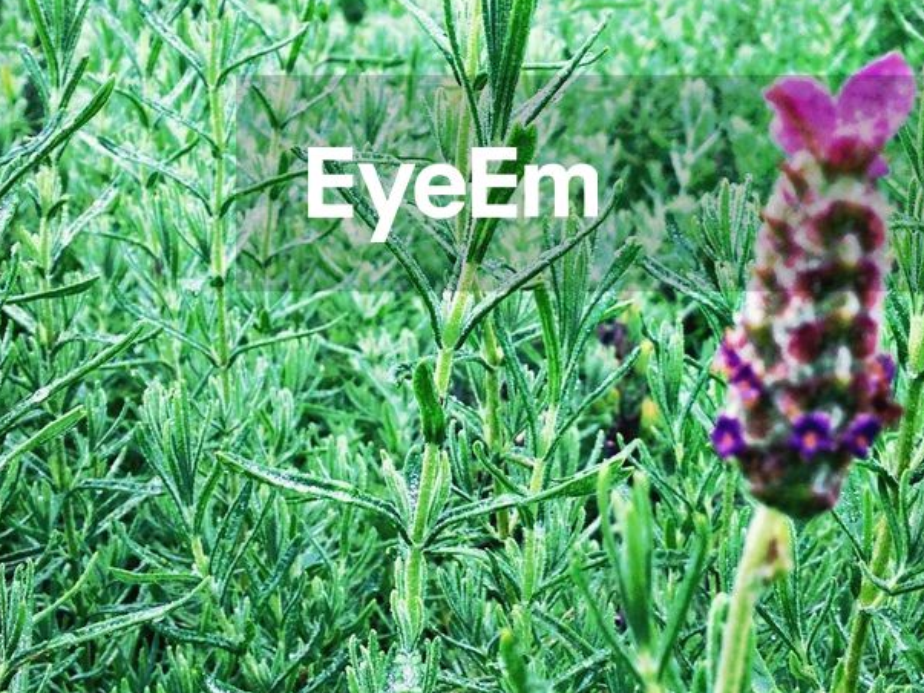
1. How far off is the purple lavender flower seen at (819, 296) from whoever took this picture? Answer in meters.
0.242 m
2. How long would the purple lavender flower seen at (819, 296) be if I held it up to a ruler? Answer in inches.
1.9 in
